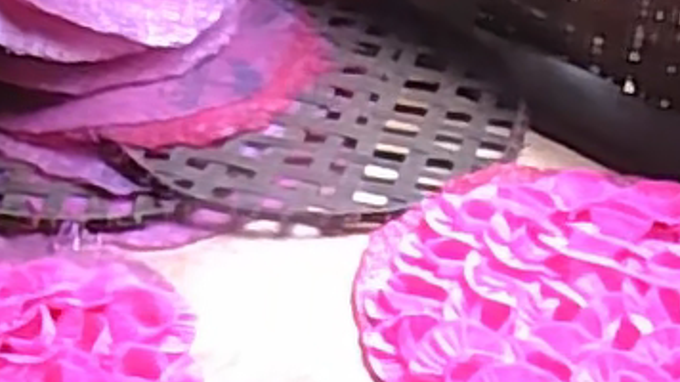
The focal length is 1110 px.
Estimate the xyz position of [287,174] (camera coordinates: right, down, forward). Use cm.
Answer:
(-4.4, -1.3, 91.5)

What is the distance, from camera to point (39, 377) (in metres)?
0.70

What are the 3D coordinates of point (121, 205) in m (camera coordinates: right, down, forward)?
(-0.175, 0.011, 0.878)

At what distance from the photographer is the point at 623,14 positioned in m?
1.08

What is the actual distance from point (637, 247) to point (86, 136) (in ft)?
1.49

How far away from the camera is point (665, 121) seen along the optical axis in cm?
109.3

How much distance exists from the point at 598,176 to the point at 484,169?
90 mm

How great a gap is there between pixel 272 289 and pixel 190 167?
154 millimetres

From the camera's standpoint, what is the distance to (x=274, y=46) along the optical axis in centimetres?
106.7

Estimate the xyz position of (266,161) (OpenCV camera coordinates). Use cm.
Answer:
(-6.2, -2.5, 92.8)

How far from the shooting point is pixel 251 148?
3.084 feet

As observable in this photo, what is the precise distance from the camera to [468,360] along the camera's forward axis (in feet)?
2.41

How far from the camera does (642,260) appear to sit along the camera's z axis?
32.20 inches

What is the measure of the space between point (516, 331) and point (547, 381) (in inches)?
2.08

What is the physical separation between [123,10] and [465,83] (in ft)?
1.04

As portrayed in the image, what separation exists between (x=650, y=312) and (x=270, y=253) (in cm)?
27.8

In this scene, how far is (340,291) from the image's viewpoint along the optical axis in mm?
815

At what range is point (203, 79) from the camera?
3.298 feet
